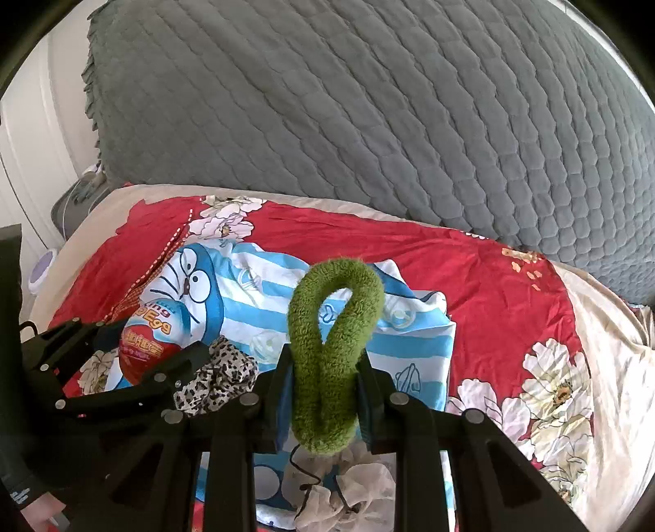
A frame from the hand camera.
Estimate the true distance between the point at (460,102) and the point at (288,301). Measure in centimeters. 37.6 centimeters
What's the distance from my viewpoint to the point at (467,198) (centimeters)? 36.7 centimeters
Report the depth value at the point at (288,301). Measure in centimeters. 25.8 centimeters
